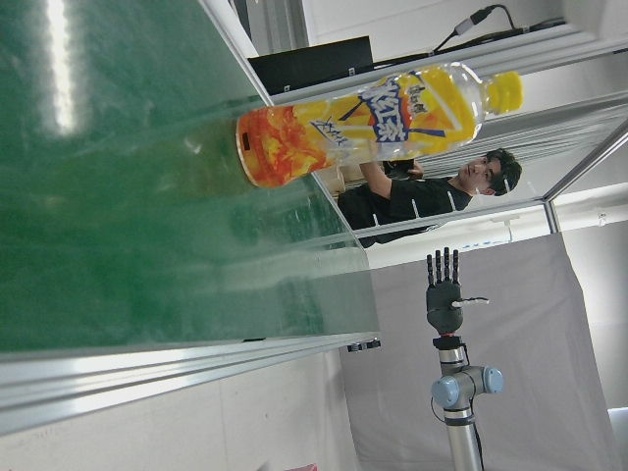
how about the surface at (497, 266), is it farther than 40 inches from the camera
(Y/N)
Y
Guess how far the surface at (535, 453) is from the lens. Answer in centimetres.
Roughly 159.9 centimetres.
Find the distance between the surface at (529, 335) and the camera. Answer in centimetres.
I'd estimate 166.6 centimetres.
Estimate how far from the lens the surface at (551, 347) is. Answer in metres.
Its depth is about 1.645 metres.
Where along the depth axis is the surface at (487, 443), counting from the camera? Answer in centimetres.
It's roughly 163.9 centimetres from the lens.
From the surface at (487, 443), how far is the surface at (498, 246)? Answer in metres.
They're about 0.722 metres apart.
